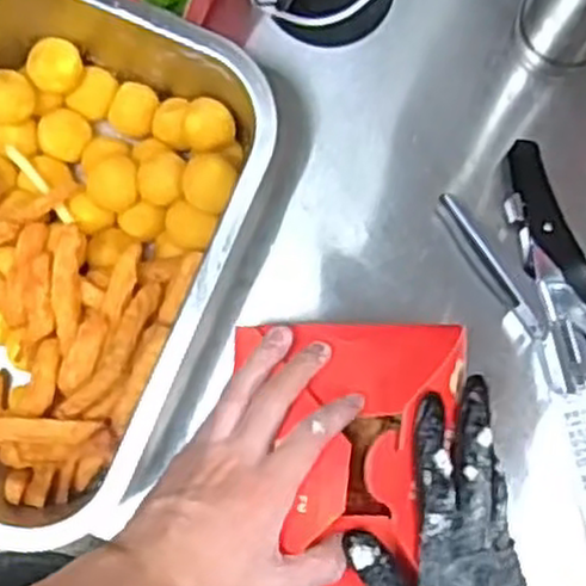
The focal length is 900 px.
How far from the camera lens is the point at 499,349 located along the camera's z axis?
0.624 metres

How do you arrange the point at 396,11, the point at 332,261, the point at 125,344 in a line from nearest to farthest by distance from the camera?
1. the point at 125,344
2. the point at 396,11
3. the point at 332,261

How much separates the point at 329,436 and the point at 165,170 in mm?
201

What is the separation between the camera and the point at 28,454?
0.557m

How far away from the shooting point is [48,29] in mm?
595

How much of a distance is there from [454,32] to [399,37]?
0.223ft

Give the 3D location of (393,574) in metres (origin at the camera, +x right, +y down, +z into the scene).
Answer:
(0.055, 0.155, 0.486)

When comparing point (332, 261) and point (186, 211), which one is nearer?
point (186, 211)

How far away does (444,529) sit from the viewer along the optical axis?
48.2 cm

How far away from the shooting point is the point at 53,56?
58.8cm

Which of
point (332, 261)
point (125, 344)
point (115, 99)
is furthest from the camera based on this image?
point (332, 261)

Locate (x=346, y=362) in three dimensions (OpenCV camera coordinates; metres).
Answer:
(0.032, 0.041, 0.531)

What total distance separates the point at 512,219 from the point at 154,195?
23.6 cm

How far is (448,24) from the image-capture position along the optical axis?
1.039 m

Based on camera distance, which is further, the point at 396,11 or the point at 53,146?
the point at 396,11

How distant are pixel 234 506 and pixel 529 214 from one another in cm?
27.9

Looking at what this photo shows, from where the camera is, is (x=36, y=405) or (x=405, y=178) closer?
(x=36, y=405)

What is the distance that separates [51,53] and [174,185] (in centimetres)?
11.9

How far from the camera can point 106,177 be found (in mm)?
575

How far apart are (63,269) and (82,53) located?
0.150 m

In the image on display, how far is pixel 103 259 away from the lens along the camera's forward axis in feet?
1.908

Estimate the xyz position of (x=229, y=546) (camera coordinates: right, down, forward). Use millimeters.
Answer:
(-34, 135, 474)

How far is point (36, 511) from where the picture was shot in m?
0.544
